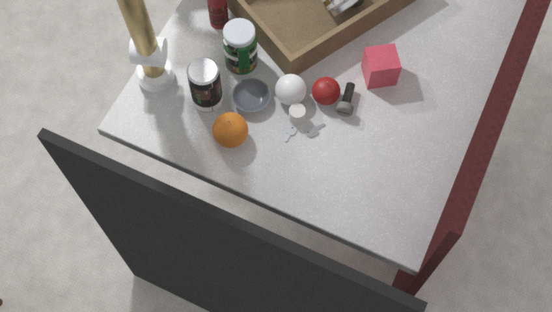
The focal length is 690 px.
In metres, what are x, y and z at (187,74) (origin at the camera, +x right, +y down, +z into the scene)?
(-0.178, -0.164, 1.388)

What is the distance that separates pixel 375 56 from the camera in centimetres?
146.2

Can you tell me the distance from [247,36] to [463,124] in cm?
49.9

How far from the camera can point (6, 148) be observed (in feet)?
7.675

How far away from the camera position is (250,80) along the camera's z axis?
1.497m

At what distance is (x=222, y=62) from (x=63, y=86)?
1.100 metres

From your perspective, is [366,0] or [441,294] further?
[441,294]

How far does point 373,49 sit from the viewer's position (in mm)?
1470

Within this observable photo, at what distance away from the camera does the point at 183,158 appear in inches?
56.77

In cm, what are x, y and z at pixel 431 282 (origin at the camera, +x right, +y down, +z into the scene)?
(48.5, 39.4, 214.8)

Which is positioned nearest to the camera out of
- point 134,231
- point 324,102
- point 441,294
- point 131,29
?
point 131,29

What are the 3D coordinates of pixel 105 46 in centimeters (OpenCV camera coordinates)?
(-62.0, -40.0, 251.4)

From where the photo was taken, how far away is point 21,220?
87.82 inches

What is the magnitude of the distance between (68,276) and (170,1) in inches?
42.80

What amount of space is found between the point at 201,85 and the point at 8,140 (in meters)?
1.239

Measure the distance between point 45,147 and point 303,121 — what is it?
1.716 feet

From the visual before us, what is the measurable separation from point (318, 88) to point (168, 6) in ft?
4.283

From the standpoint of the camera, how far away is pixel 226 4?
4.981ft

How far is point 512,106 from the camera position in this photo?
2.412 metres

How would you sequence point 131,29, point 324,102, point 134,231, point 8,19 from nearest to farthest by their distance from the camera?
point 131,29 < point 324,102 < point 134,231 < point 8,19

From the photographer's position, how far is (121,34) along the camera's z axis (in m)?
2.535

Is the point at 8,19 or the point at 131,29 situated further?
the point at 8,19

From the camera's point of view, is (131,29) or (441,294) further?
(441,294)
